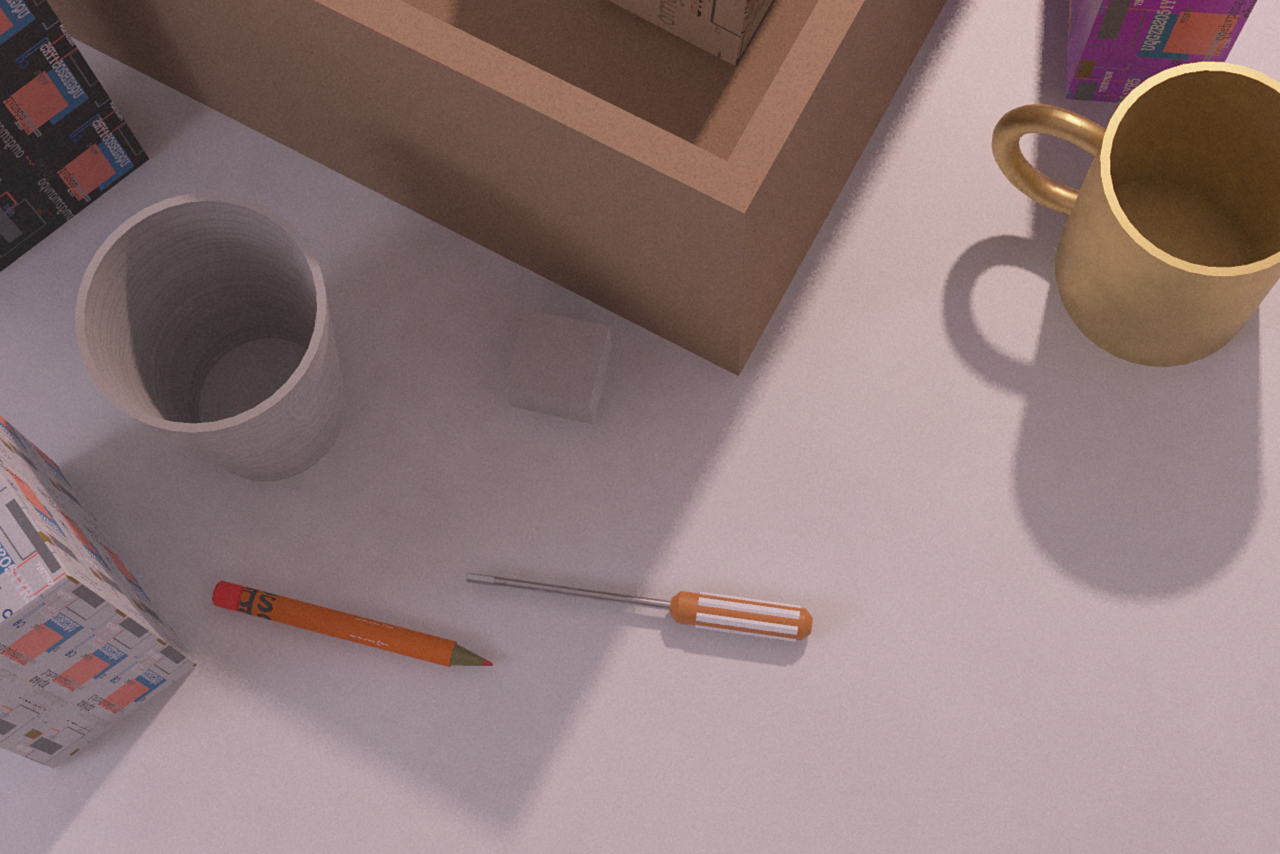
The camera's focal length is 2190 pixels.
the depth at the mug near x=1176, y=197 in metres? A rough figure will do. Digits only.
0.83
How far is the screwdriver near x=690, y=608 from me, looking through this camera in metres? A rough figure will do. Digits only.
0.79
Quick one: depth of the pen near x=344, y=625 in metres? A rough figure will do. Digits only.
0.79
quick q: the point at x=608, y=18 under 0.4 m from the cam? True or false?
False
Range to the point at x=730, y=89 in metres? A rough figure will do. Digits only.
0.85
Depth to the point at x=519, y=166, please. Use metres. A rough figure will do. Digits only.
0.73
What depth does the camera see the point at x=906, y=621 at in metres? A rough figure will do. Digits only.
0.79
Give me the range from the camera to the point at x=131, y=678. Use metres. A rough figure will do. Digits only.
0.76
